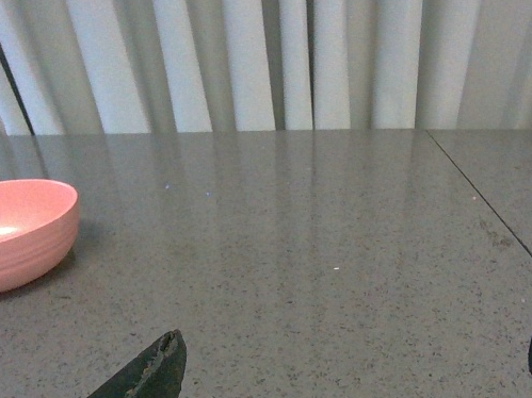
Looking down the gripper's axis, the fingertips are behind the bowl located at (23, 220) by 267 millimeters.
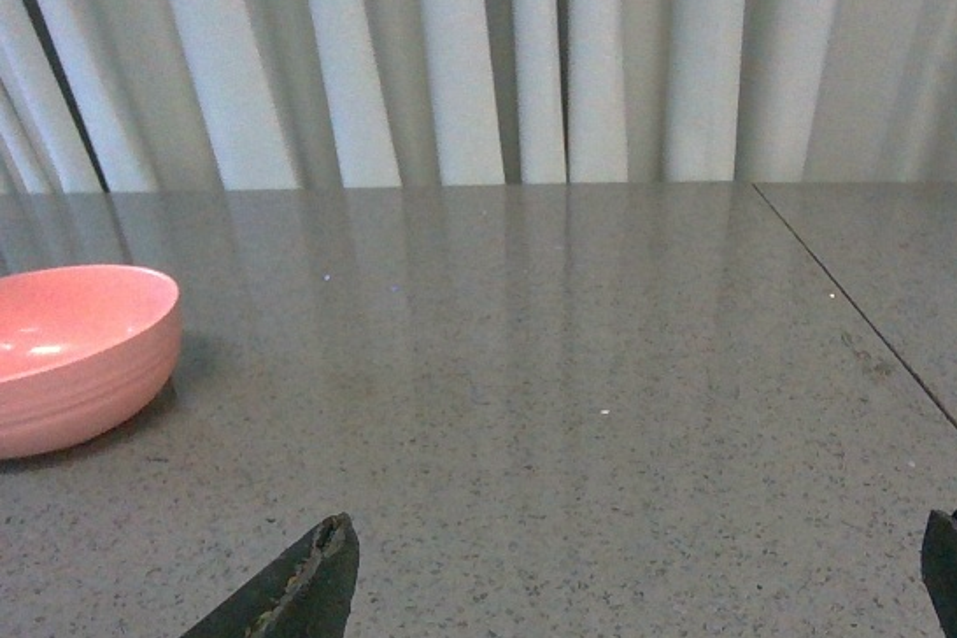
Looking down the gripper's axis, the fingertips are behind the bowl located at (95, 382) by 181 millimeters.
